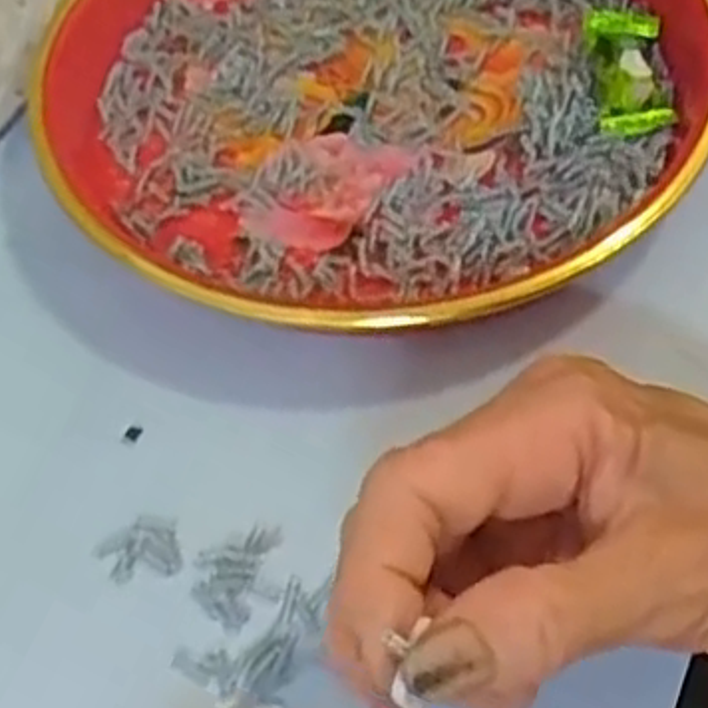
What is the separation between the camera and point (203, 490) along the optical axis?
0.328m

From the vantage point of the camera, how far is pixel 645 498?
9.53 inches

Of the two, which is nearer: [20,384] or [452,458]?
[452,458]

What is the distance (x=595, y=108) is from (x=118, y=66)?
0.166 meters

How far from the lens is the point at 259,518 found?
12.64 inches

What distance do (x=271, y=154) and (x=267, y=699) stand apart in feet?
0.600

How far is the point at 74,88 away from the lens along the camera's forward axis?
417 millimetres

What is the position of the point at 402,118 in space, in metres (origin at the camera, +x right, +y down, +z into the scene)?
(0.017, -0.079, 0.400)

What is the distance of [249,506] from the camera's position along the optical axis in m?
0.324

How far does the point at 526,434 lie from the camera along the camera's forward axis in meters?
0.247

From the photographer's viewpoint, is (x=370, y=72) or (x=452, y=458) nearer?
(x=452, y=458)

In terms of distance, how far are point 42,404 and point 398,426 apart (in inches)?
4.13

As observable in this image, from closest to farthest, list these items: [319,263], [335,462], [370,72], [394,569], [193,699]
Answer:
1. [394,569]
2. [193,699]
3. [335,462]
4. [319,263]
5. [370,72]

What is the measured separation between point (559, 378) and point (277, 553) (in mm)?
100

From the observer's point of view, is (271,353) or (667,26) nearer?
(271,353)

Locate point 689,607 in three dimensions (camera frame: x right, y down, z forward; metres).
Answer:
(0.066, 0.050, 0.228)

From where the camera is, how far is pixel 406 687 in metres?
0.227

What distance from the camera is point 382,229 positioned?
373 mm

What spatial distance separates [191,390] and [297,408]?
32 mm

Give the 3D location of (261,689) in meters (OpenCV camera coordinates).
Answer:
(-0.023, 0.082, 0.292)

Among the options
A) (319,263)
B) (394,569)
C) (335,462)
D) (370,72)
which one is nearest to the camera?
(394,569)

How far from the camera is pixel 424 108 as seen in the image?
400 millimetres

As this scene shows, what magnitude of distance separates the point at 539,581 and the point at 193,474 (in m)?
0.130
